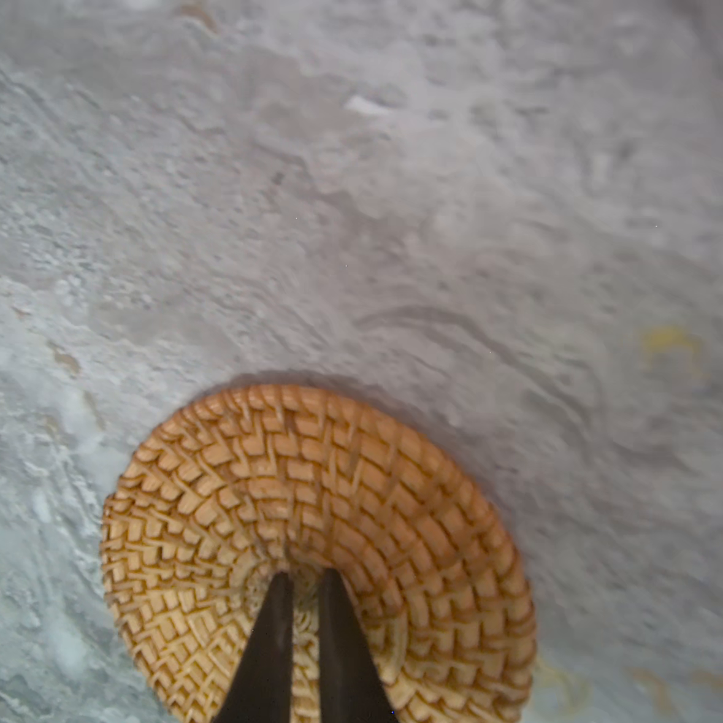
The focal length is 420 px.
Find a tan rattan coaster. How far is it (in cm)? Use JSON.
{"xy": [281, 479], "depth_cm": 9.3}
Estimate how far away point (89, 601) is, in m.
0.13
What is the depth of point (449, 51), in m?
0.07
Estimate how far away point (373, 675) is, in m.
0.07
